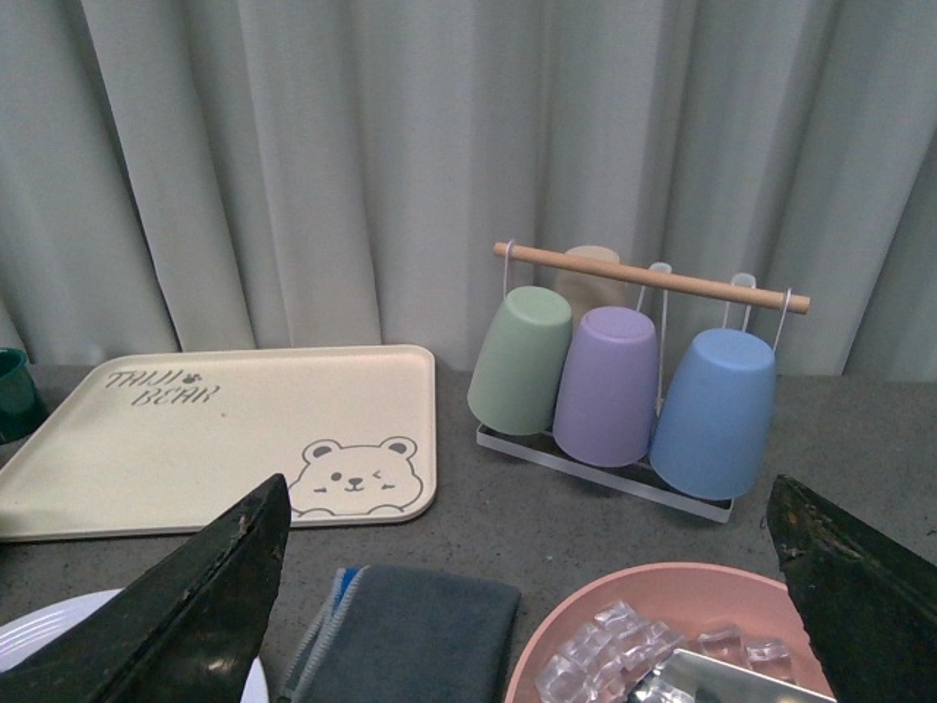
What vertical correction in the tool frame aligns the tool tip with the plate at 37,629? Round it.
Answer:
0.26 metres down.
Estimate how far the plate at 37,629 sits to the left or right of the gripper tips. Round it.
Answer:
0.28 metres to the left.
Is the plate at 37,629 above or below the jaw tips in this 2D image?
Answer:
Below.
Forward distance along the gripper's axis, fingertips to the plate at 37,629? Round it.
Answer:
0.15 metres.
